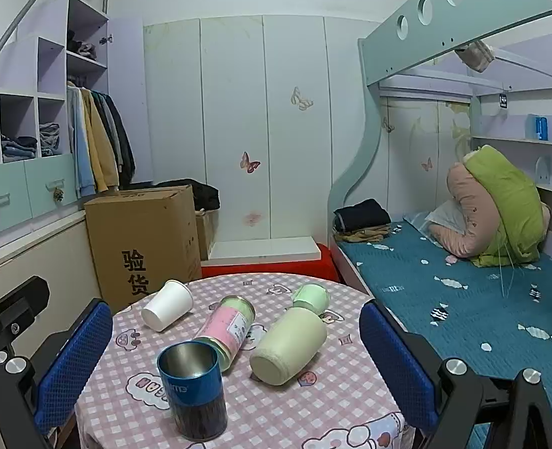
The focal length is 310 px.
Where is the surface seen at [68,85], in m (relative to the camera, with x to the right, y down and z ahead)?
(-1.037, -0.717, 1.199)

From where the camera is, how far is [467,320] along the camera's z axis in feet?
2.942

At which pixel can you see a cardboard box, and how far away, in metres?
(146, 240), 1.200 metres

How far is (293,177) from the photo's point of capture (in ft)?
6.236

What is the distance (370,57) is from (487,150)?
0.852m

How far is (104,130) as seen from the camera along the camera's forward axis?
135.3 centimetres

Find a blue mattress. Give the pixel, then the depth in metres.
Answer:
(484,300), 0.997 metres

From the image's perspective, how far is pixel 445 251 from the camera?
59.22 inches

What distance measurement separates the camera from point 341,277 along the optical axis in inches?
66.99

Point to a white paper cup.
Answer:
(167, 305)

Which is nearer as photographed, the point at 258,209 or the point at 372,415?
the point at 372,415

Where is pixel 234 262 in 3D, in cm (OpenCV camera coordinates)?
(-22.2, 20.6, 164.5)

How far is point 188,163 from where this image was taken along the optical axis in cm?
182.1

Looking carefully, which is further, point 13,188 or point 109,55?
point 109,55

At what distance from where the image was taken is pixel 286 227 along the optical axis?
1978mm

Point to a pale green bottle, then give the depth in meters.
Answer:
[291,343], 0.385 meters

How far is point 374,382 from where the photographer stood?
375 mm

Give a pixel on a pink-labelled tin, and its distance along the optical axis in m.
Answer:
(229,330), 0.425 m

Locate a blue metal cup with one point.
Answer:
(193, 390)

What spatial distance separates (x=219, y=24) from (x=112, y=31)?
2.250 feet

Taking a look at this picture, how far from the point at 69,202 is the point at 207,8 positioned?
143.7 centimetres

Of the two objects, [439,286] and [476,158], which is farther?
[476,158]

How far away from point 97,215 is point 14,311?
1243 millimetres
